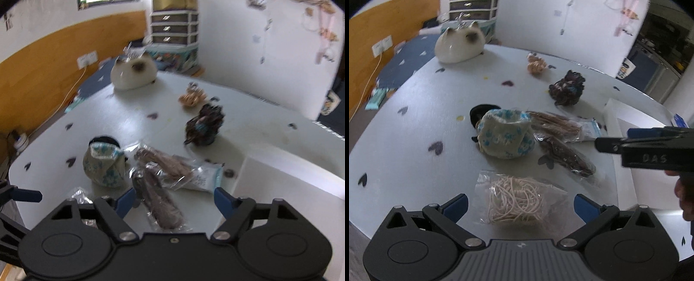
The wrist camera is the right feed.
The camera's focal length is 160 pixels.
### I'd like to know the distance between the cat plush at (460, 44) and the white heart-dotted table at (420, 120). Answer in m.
0.275 m

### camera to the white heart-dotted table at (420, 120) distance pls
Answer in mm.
280 mm

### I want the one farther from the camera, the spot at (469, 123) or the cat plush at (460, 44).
the cat plush at (460, 44)

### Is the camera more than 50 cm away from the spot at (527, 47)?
yes

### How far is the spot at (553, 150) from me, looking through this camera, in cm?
26.2 cm

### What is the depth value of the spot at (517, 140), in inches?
8.8 in

